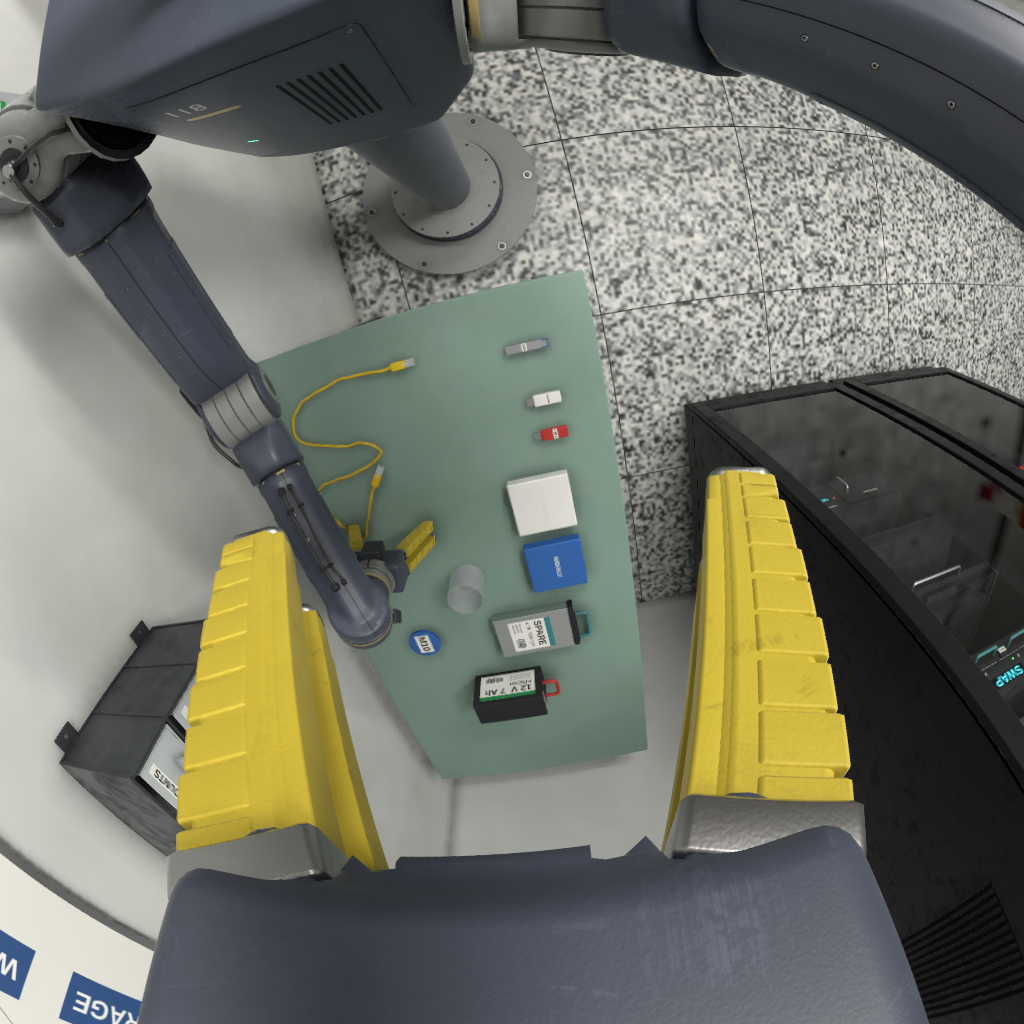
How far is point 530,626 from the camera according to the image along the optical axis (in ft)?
3.163

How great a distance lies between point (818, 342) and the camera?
150.6cm

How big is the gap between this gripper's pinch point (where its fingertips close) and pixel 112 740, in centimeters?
46.2

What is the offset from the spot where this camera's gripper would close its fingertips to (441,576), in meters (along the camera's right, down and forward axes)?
(-0.132, 0.111, 0.791)

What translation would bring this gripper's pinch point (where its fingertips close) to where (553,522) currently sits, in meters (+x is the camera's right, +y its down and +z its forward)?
(0.076, 0.004, 0.711)

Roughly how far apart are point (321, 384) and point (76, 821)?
2.351 feet

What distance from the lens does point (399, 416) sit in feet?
2.580

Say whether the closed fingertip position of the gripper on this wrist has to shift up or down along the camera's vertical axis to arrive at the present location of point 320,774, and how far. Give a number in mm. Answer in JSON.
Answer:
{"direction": "down", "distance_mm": 30}

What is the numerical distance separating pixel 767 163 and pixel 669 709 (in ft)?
6.261

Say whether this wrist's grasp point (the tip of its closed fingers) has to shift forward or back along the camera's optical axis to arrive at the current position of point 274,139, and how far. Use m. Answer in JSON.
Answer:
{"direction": "forward", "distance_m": 0.190}

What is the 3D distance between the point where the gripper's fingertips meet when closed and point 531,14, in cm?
34.6

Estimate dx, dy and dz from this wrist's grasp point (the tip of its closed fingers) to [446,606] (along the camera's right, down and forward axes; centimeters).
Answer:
(-12.8, 17.6, 82.6)

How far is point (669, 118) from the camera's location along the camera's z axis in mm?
1165

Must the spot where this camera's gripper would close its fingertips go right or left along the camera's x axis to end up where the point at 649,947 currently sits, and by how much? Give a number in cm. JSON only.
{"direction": "right", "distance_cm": 1.7}

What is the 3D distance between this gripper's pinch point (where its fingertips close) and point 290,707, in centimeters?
8.2

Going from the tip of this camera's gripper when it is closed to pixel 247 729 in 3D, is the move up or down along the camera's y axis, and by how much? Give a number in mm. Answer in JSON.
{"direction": "down", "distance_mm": 23}

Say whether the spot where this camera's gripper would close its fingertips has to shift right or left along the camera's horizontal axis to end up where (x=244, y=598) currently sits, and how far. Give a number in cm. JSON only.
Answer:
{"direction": "left", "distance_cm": 5.9}

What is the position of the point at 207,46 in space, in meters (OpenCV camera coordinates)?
(-0.169, -0.259, 0.145)

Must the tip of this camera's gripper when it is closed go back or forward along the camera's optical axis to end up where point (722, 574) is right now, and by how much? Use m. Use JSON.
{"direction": "back", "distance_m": 0.054}

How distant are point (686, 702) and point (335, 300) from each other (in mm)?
1498
